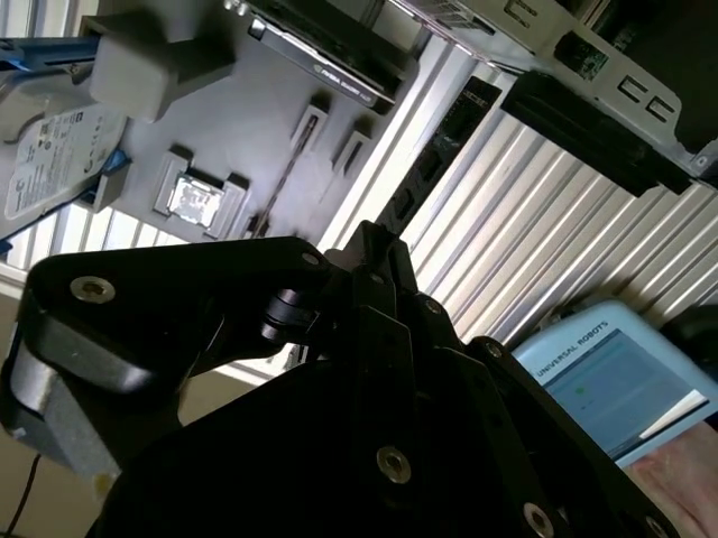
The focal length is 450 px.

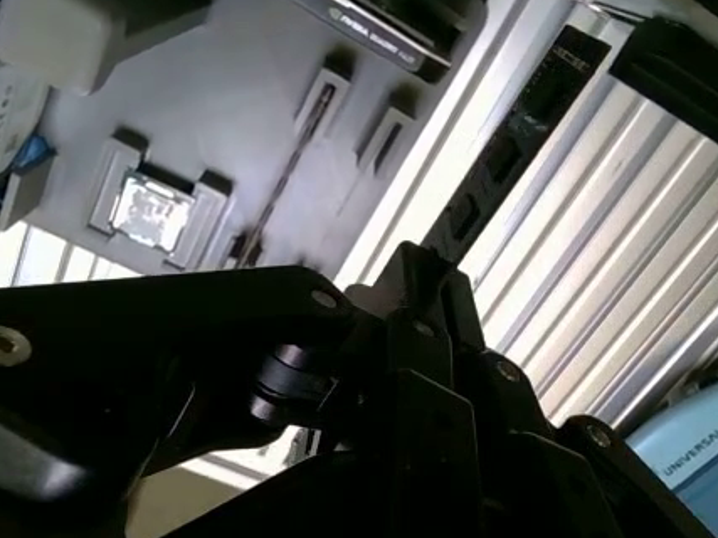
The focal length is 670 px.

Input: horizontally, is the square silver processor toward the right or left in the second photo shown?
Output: Left
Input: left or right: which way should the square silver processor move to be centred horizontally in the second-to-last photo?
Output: Right
